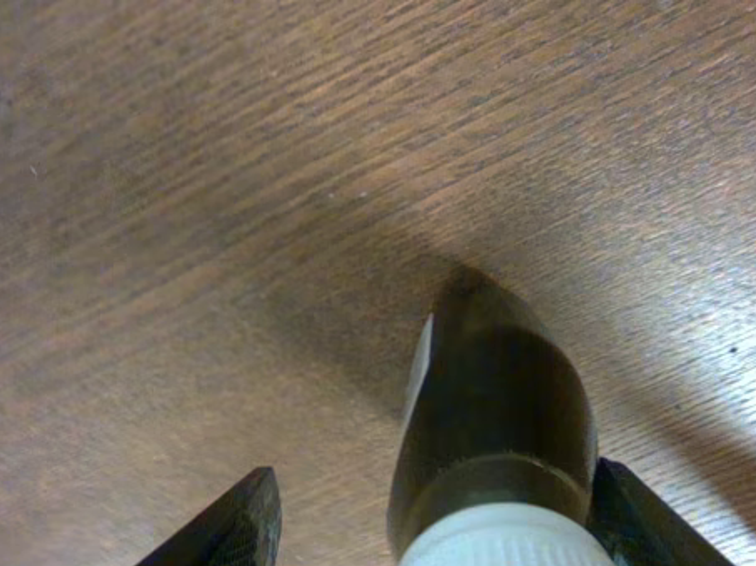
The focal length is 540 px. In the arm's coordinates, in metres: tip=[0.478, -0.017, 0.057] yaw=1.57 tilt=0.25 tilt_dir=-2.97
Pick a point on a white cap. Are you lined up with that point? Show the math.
White cap: pixel (504, 551)
Where the gripper would land: (426, 378)
Error right in the picture ≈ 0.012 m
Error up in the picture ≈ 0.010 m (measured parallel to the ground, though from here the point appears below the landing spot)
Picture right, in the arm's axes = (cos(yaw), sin(yaw)) = (cos(1.57), sin(1.57)) = (0.001, 1.000)
Picture up, in the arm's axes = (-sin(yaw), cos(yaw)) = (-1.000, 0.001)
Move = error right × picture right + error up × picture up = 0.012 × (0.001, 1.000) + 0.010 × (-1.000, 0.001) = (-0.010, 0.012) m
Goal = tip + move = (0.478, -0.017) + (-0.010, 0.012) = (0.468, -0.005) m
Length of the move = √((-0.010)² + 0.012²) = 0.016 m
Lined up (within 0.02 m)? 0.016 < 0.02, so yes
